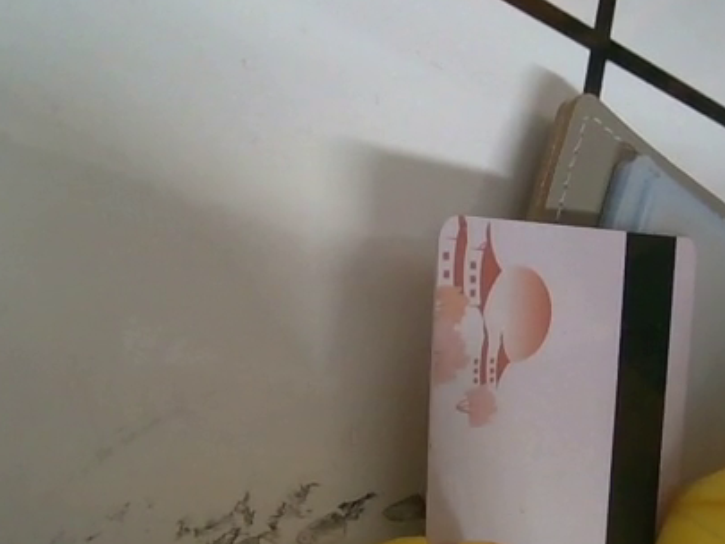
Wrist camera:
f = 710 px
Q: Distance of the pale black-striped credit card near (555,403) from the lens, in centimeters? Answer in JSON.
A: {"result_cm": 9.8}
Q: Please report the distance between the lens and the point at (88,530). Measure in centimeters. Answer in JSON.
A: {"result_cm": 8.3}
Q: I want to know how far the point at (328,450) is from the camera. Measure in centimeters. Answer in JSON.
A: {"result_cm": 9.6}
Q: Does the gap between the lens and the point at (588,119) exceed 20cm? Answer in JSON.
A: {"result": false}
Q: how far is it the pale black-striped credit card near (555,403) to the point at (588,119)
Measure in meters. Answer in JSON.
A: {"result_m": 0.046}
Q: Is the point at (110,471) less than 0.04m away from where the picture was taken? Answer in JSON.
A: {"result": false}
